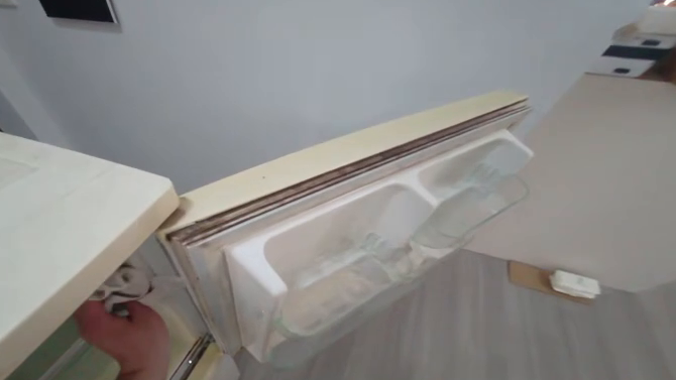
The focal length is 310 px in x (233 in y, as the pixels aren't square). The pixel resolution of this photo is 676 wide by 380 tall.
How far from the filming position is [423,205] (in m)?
0.37

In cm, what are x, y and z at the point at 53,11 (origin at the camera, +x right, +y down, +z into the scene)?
(-67.0, -57.5, 63.7)

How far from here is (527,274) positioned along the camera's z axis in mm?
2175

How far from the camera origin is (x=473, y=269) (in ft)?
6.97

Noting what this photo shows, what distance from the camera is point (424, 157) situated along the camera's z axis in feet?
1.20

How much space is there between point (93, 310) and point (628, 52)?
1.51 meters

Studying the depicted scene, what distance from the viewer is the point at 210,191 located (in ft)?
0.76

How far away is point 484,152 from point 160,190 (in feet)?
1.53

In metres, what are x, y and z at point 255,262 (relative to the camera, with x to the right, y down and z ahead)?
(-0.065, 0.077, 0.237)

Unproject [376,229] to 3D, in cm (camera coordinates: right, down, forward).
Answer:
(4.7, 7.0, 43.7)

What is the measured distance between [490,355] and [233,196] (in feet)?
6.37

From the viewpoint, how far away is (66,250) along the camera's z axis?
12.8cm

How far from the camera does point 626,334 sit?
2.00 m

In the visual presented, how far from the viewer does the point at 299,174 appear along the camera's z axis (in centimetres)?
27.4

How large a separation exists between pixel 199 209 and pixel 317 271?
0.24 meters

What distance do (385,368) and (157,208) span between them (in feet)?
5.60

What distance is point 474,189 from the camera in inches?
22.02
